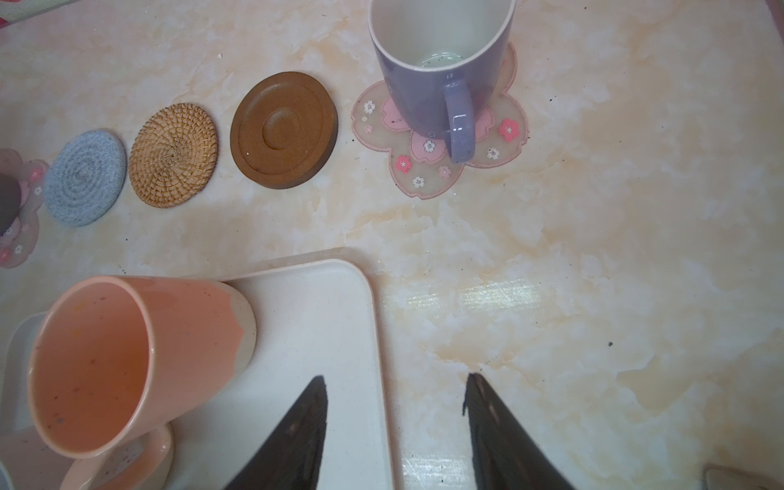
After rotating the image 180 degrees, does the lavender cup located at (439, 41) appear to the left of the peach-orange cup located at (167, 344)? yes
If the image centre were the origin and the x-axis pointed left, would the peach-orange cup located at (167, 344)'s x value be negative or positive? positive
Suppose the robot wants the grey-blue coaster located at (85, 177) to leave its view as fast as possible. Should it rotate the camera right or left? right
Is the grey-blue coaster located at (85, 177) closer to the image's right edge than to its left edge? no
